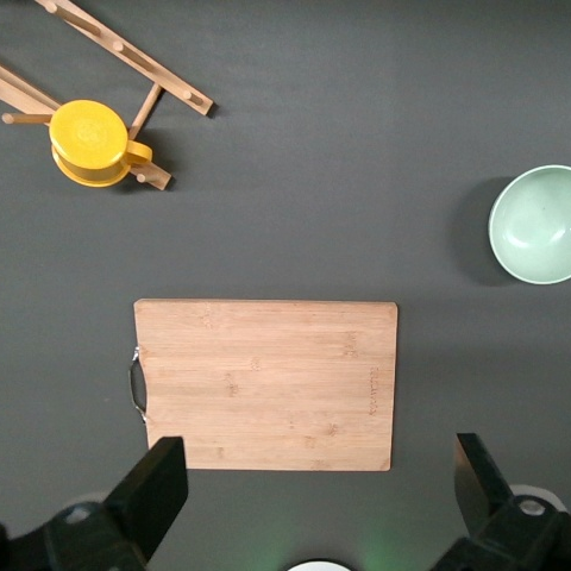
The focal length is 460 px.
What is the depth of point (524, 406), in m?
0.631
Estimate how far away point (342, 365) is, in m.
0.599
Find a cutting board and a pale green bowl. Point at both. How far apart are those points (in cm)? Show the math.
Cutting board: at (267, 386), depth ≈ 60.4 cm
Pale green bowl: at (546, 226), depth ≈ 56.1 cm
Difference across the image ≈ 40.4 cm
Depth difference = 60.4 − 56.1 = 4.3 cm
Total distance = √(difference across the image² + depth difference²) = √(40.4² + 4.3²) = 40.6 cm
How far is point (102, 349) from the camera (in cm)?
60.2
